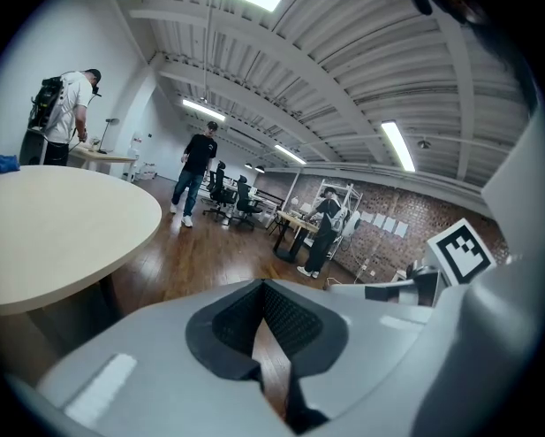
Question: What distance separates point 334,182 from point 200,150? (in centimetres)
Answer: That's roughly 372.4cm.

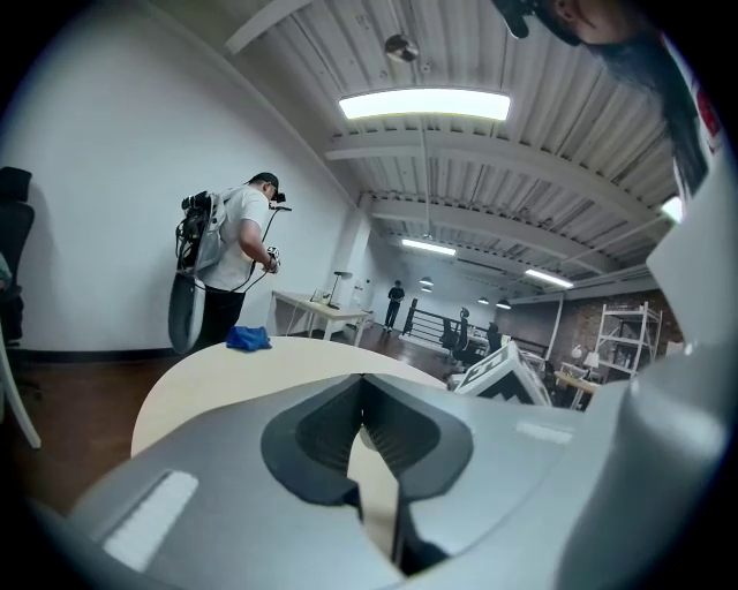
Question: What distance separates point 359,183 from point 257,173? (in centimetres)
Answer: That's roughly 192.2cm.

